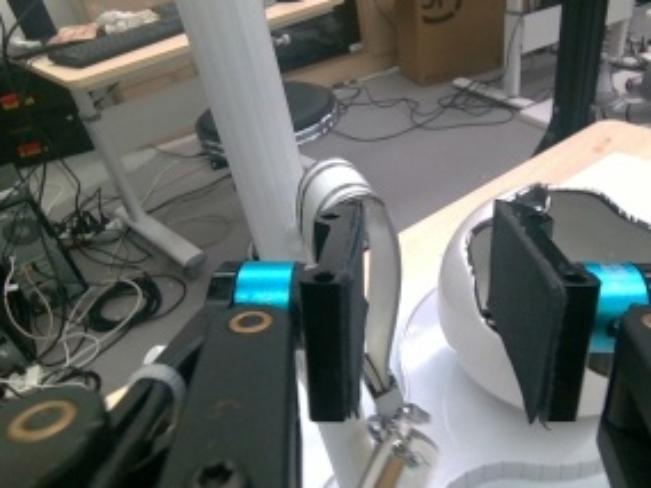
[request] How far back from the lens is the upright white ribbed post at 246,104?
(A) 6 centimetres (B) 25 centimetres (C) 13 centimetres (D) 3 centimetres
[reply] C
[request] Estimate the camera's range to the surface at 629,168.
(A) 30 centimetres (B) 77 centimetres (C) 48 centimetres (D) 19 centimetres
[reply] C
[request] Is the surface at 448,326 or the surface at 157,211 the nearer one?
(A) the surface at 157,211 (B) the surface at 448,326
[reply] B
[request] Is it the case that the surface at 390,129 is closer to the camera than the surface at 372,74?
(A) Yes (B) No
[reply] A
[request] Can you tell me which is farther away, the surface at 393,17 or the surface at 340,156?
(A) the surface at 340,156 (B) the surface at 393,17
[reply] B
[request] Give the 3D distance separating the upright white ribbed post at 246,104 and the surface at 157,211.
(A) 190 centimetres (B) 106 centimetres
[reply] A
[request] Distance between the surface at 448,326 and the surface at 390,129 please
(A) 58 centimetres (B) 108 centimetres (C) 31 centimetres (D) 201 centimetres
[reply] D
